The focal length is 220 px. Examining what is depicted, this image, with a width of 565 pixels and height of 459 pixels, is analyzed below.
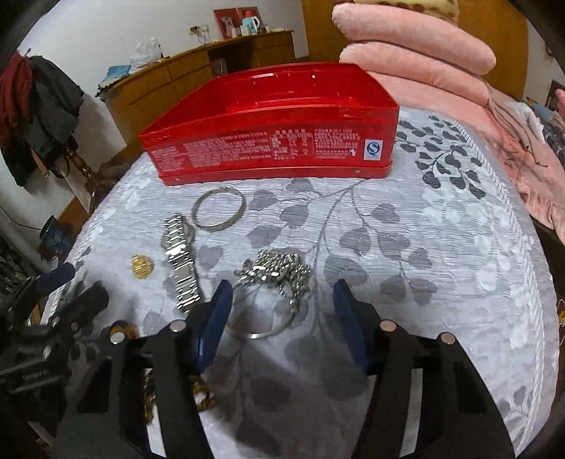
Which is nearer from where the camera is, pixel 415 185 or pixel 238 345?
pixel 238 345

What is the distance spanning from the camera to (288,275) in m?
0.134

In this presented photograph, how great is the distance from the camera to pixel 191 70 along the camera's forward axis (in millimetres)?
1183

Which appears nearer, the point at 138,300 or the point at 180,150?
the point at 138,300

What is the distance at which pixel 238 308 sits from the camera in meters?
0.127

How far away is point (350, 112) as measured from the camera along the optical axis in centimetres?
13.4

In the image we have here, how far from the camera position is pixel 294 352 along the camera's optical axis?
10.6cm

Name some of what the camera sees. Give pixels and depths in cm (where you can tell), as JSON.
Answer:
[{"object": "silver bangle", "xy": [219, 208]}, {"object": "steel watch", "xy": [182, 257], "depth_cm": 14.6}, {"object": "gold chain", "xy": [201, 395]}, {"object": "thin ring", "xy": [255, 336]}]

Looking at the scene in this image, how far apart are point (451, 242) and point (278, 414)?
0.163 meters

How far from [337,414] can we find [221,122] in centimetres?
21.1

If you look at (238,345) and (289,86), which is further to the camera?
(289,86)

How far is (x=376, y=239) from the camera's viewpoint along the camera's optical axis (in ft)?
0.467

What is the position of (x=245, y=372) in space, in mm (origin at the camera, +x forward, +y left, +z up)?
(102, 21, -78)

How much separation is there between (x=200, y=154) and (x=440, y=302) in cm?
22.3

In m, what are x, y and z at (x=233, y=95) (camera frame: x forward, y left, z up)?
(0.326, 0.089, 0.243)

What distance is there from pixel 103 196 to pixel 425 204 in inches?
66.92

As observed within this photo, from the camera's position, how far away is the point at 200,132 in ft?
0.529

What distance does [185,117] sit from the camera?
0.244m
